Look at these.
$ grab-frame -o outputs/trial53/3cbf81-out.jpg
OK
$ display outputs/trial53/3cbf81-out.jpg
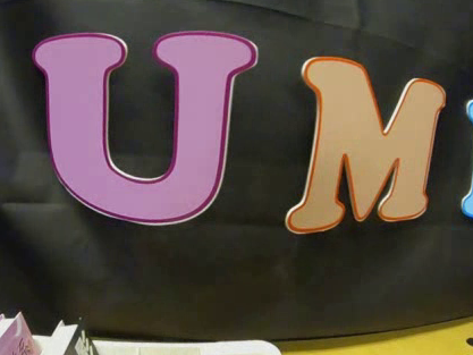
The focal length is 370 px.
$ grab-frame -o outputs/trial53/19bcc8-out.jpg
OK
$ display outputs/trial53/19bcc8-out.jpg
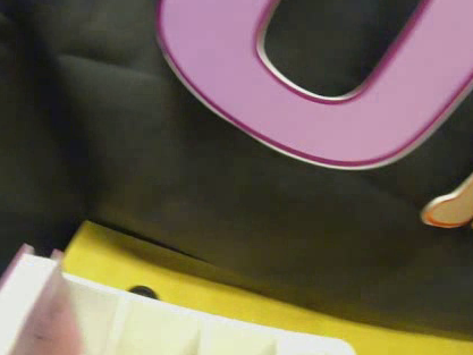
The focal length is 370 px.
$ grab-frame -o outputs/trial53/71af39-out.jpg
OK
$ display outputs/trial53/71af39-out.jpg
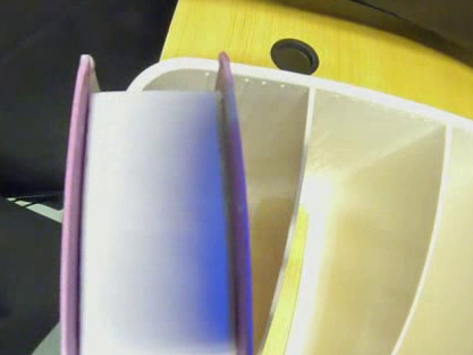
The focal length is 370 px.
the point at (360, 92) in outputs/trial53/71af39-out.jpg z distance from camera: 0.17 m
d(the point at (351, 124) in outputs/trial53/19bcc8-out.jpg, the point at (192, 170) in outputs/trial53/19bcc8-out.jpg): 0.20 m
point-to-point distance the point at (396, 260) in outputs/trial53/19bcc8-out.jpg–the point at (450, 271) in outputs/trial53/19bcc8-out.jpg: 0.12 m
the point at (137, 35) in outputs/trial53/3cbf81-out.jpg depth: 0.49 m
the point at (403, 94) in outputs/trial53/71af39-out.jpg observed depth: 0.41 m
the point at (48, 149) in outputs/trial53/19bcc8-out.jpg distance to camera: 0.42 m
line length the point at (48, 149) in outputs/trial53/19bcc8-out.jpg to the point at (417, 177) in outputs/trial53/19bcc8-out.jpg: 0.47 m
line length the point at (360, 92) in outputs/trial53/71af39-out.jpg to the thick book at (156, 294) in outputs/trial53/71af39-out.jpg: 0.14 m
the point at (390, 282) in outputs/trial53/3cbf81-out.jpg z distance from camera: 0.67 m
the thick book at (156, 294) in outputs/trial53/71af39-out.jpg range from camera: 0.07 m
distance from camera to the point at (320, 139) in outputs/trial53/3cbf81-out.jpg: 0.55 m
